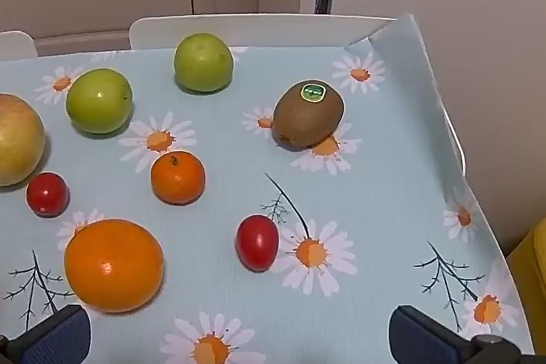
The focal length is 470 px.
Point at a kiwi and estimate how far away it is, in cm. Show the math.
Location: (308, 112)
Edge pixels: (278, 142), (333, 88)
Span in pixels = √((333 − 278)² + (142 − 88)²) = 77 px
Physical span ≈ 6.3 cm
Distance = focal length × physical span / span in pixels = 470 × 6.3 / 77 = 38.5 cm
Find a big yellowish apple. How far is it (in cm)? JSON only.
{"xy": [1, 137], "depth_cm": 31.3}
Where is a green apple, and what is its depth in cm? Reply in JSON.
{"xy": [98, 100], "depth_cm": 35.5}
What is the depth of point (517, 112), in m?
0.629
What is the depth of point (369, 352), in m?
0.274
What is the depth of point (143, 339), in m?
0.282
